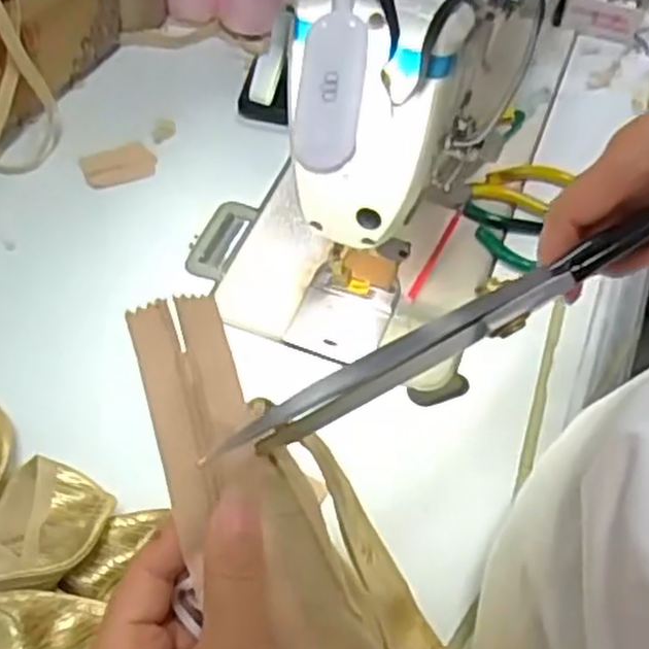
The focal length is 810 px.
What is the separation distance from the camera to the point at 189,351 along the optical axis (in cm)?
27.5

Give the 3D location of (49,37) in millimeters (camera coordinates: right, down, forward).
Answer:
(-215, -219, 656)

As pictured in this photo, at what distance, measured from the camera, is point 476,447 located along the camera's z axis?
0.513 m

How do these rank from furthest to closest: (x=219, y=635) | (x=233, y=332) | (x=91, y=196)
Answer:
(x=91, y=196), (x=233, y=332), (x=219, y=635)

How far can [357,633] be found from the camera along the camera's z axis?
31.7 cm

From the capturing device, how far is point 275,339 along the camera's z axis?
0.567m

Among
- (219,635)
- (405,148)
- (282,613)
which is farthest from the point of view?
(405,148)

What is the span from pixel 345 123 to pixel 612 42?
512 millimetres

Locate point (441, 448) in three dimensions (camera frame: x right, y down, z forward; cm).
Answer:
(7.3, 7.9, 50.8)

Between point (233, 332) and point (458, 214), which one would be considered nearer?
point (233, 332)

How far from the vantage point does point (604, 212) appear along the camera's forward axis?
365mm

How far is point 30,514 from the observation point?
17.58 inches

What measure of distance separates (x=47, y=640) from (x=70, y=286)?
0.280m

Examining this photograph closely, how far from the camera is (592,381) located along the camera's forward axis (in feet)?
1.935

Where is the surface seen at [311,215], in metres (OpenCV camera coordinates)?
(-0.009, -0.066, 0.527)

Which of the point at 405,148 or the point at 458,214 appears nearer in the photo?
the point at 405,148

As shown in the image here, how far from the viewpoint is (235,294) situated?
58.4 centimetres

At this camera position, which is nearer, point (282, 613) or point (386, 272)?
point (282, 613)

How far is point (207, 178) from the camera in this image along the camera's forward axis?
654 millimetres

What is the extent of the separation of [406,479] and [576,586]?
17.6cm

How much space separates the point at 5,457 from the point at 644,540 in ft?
1.155

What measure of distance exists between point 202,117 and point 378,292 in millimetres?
223

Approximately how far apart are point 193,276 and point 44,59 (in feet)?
0.712
